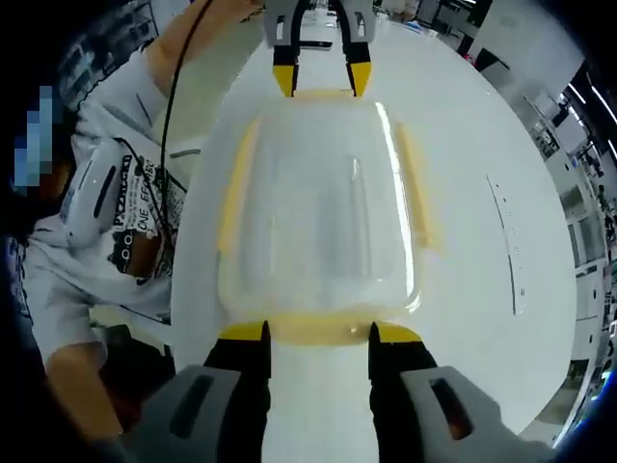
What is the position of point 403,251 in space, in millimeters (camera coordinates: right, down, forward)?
(110, 21, 252)

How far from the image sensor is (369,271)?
24.1 cm

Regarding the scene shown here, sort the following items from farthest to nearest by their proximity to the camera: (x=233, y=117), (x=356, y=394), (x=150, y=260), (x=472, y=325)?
(x=233, y=117) → (x=150, y=260) → (x=472, y=325) → (x=356, y=394)

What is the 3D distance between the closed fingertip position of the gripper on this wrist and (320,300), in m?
0.099

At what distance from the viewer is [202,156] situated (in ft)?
0.927

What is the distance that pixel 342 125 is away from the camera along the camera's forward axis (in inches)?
12.25

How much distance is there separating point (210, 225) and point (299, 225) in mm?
123

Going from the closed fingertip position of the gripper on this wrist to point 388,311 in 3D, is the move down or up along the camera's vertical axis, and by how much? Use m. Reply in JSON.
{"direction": "down", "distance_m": 0.037}

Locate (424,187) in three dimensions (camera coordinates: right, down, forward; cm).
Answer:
(16.6, -7.6, 28.6)

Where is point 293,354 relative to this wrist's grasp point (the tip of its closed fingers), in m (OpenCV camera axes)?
(-0.041, 0.082, 0.078)

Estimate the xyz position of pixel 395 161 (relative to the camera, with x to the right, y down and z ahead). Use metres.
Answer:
(0.123, -0.119, 0.297)

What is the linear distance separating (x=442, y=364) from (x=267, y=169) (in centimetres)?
37.1

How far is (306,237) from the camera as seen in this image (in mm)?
242

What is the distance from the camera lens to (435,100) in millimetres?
381

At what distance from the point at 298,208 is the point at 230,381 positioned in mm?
217

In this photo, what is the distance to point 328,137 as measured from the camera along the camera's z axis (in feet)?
0.972

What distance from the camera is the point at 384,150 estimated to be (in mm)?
301

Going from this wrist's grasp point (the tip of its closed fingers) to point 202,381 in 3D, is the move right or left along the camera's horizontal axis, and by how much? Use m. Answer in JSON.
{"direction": "left", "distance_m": 0.052}

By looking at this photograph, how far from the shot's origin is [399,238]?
257mm

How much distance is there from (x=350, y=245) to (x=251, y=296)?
13.6cm

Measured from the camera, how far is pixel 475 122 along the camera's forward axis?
38.2cm

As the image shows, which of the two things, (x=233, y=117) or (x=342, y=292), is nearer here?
(x=342, y=292)

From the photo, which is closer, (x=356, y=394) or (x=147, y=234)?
(x=356, y=394)

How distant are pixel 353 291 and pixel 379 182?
0.158m

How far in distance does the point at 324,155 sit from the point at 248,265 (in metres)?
0.185

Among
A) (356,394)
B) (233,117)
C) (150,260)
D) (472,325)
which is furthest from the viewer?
(233,117)
